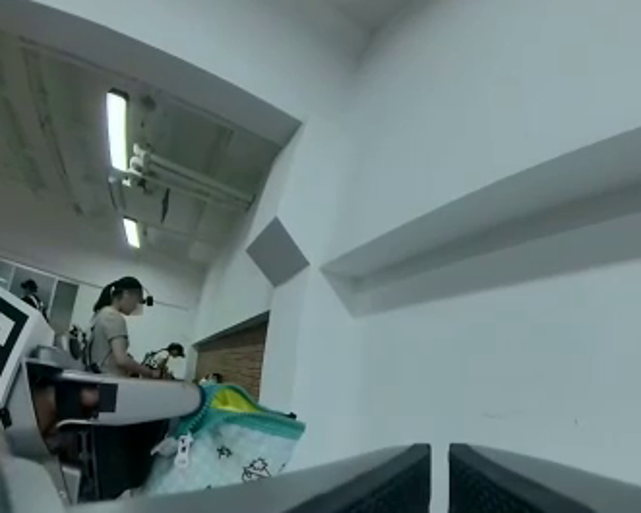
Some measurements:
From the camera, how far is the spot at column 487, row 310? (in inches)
about 22.3 inches

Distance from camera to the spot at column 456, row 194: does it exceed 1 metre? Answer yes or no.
no

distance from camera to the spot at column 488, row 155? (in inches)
about 20.2 inches

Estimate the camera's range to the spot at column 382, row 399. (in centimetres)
about 78.6 centimetres

